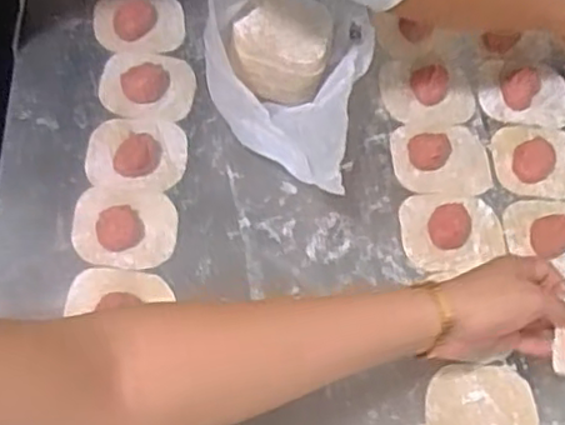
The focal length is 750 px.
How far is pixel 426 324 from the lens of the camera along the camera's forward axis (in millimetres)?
460

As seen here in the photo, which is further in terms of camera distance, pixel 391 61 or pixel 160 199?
pixel 391 61

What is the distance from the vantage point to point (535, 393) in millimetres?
569

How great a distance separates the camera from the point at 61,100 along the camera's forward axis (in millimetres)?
666

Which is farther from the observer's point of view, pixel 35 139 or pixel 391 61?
pixel 391 61

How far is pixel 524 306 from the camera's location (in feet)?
1.578

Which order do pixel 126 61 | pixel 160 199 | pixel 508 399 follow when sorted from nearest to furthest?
pixel 508 399, pixel 160 199, pixel 126 61

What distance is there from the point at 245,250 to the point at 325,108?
0.132 m

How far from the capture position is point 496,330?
0.486 m

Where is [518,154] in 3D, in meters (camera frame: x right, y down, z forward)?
(0.202, -0.050, 0.670)

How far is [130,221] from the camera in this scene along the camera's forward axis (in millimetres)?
600

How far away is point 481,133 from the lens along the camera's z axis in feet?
2.268

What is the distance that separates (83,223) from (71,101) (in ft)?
0.422

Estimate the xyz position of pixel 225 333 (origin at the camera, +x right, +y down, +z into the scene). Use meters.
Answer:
(-0.029, 0.061, 0.381)

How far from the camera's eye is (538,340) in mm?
540

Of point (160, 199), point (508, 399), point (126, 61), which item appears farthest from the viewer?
point (126, 61)

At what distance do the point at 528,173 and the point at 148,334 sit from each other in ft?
1.373

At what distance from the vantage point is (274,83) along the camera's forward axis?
65.7 cm

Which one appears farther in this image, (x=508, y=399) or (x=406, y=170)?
(x=406, y=170)

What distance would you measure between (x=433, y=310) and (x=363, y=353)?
2.10 inches

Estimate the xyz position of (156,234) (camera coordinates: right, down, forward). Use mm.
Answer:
(-102, 18, 606)

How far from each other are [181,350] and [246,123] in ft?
0.949

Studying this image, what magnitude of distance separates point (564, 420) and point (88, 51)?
0.508m
